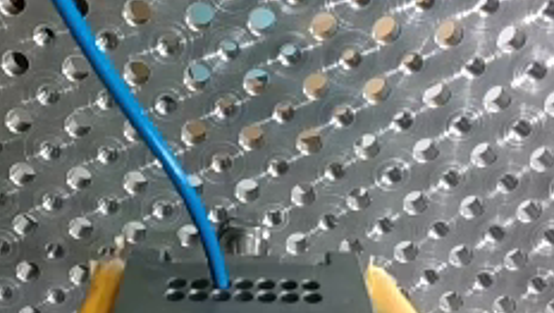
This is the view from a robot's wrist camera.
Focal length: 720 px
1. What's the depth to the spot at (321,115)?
Approximately 24.6 centimetres.
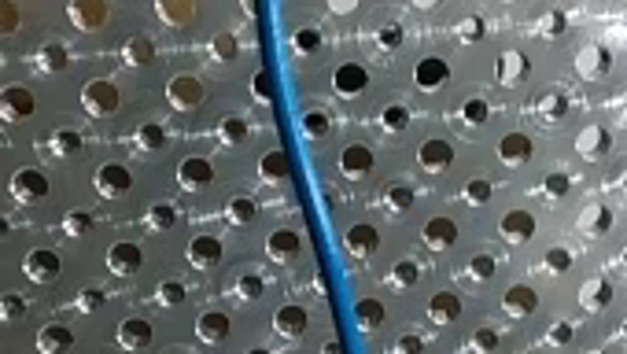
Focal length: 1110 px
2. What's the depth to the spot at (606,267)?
Approximately 28.4 centimetres.
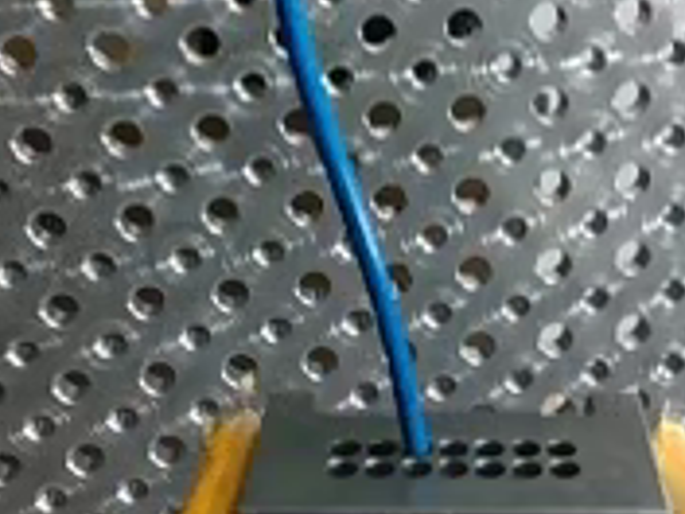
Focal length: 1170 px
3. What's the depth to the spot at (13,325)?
Approximately 28.6 centimetres.
